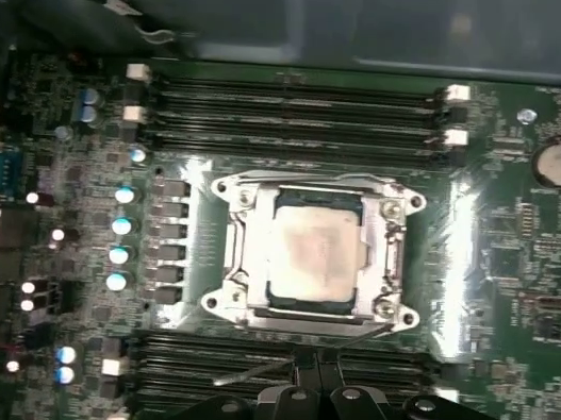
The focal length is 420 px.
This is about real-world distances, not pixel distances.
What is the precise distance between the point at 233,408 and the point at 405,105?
0.157 m

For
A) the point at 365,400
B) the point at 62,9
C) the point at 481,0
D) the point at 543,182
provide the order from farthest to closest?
the point at 543,182
the point at 62,9
the point at 481,0
the point at 365,400

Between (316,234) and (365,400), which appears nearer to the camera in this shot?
(365,400)

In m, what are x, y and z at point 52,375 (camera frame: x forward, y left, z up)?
(0.206, 0.110, -0.080)

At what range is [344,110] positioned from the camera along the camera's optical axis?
0.205 metres

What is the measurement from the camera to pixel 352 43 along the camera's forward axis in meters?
0.183

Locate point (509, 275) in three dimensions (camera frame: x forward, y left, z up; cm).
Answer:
(20.0, -11.0, -3.2)

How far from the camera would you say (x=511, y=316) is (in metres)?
0.199

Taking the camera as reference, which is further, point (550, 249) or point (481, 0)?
point (550, 249)

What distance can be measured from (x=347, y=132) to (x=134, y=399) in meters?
0.162

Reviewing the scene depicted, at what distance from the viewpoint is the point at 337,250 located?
0.196m

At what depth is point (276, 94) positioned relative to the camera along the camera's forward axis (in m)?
0.206

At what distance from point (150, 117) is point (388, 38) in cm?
11.2

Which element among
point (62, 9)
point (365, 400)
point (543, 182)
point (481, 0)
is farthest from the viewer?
point (543, 182)

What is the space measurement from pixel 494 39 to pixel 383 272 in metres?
0.110

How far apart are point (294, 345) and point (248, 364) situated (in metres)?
0.023

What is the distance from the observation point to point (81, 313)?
0.207 metres

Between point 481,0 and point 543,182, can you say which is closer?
point 481,0

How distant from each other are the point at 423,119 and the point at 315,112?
0.052m

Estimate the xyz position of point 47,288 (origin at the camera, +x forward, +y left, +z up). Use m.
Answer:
(0.205, 0.112, -0.038)

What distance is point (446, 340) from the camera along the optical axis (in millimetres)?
200

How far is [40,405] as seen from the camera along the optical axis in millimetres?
206

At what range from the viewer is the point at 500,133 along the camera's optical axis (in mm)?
203
